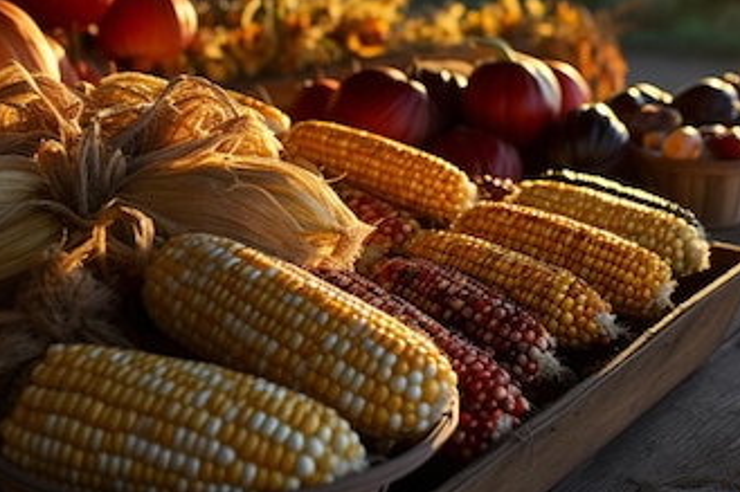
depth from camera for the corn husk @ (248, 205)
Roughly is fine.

95 cm

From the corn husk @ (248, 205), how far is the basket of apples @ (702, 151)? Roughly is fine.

58 cm

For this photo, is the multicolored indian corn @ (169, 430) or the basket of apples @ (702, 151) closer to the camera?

The multicolored indian corn

